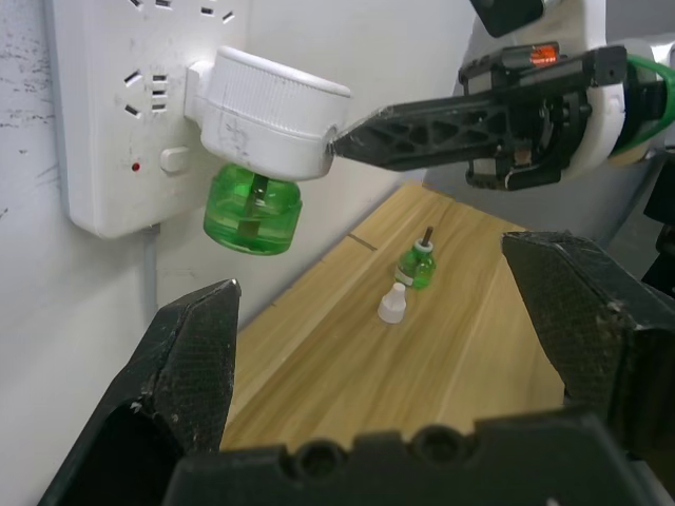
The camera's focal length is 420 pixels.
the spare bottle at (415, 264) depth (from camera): 44.3 cm
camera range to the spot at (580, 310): 7.2 cm
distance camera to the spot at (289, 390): 31.7 cm
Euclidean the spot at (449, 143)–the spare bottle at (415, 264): 28.1 cm
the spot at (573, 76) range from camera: 16.0 cm
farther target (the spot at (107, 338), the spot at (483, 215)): The spot at (483, 215)
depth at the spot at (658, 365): 6.0 cm
